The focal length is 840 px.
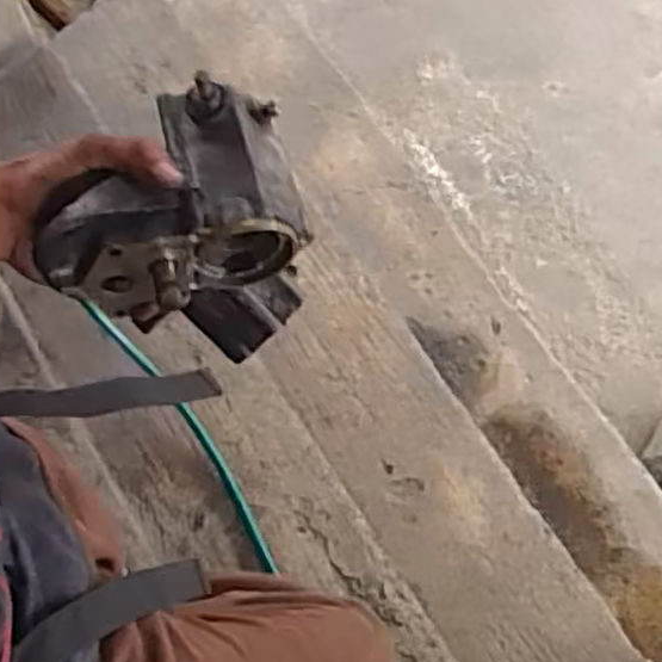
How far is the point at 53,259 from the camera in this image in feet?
1.615

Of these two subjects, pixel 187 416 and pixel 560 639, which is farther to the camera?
pixel 560 639

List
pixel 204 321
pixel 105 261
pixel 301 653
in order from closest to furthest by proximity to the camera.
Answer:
pixel 105 261, pixel 204 321, pixel 301 653

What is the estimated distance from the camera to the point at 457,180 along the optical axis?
268.3 cm

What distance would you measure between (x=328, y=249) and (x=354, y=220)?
354 millimetres

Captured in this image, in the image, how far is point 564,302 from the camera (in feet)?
8.330

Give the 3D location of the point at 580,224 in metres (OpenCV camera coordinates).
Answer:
(0.765, -0.330, 2.632)

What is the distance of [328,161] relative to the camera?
245.5 centimetres

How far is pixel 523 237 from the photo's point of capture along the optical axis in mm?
2634

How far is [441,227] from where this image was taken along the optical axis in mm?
2370

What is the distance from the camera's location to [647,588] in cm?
213.2

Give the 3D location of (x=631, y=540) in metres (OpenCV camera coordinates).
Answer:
(0.750, 0.523, 2.177)

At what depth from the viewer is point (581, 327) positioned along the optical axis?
2533 millimetres

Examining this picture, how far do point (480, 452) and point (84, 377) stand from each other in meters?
0.895

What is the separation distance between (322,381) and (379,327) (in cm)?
18.9

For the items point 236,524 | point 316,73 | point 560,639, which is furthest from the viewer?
point 316,73

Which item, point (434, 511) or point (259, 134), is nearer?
point (259, 134)

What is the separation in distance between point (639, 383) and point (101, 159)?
7.531 feet

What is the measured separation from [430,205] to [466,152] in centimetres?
42.0

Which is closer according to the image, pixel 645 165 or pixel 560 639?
pixel 560 639

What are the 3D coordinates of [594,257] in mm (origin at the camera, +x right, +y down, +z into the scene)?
(800, -228, 2611)

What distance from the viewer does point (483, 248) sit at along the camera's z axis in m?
2.603

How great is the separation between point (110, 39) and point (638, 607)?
203.6cm
